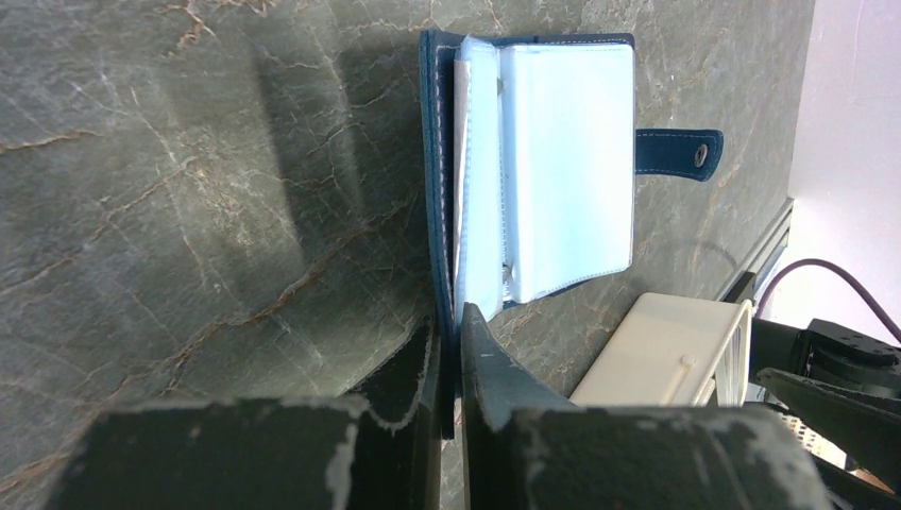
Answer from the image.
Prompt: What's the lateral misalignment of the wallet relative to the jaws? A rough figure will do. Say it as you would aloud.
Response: Right: three centimetres.

